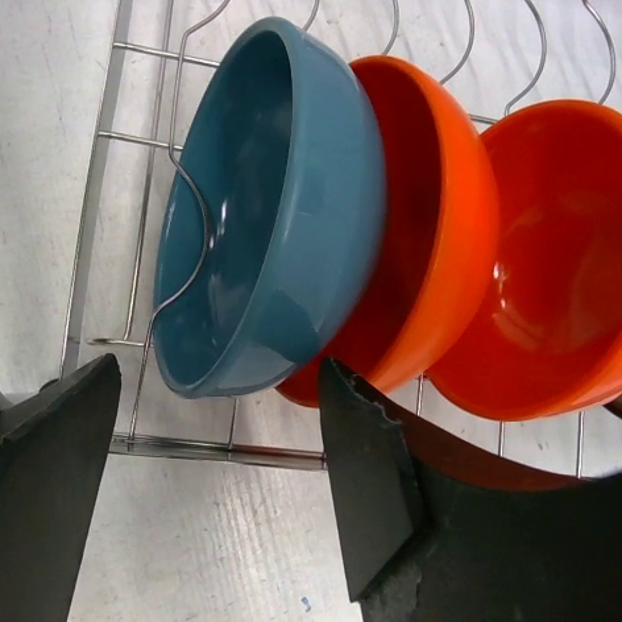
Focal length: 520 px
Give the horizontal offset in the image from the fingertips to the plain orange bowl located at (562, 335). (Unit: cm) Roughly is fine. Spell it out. Right twelve centimetres
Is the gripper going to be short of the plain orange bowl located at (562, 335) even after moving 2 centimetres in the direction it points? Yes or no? Yes
